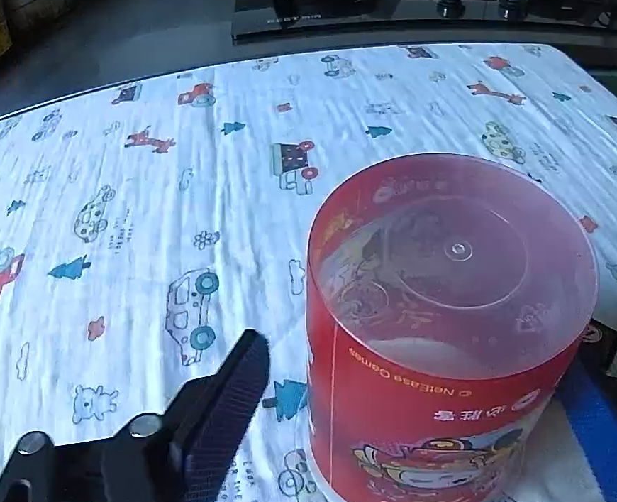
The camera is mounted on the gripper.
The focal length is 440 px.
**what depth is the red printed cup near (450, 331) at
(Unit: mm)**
~66 mm

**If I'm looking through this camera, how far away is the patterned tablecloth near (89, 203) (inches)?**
~10.8 in

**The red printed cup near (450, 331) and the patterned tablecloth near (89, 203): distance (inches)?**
~10.9 in

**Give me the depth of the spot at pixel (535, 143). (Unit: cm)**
~27.9 cm

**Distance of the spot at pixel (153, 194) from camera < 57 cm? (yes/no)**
yes

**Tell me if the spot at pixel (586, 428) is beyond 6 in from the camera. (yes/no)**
no

